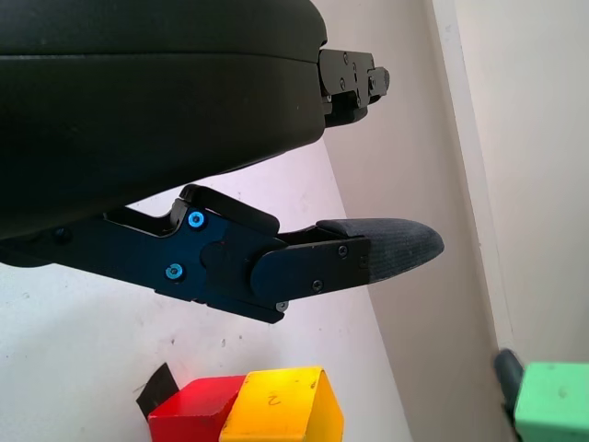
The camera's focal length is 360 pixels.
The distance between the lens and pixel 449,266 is 0.583 metres.
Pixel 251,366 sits 0.275 metres from the camera.
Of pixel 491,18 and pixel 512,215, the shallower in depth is pixel 491,18.
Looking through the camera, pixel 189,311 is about 0.228 metres away.
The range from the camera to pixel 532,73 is 0.456 metres.
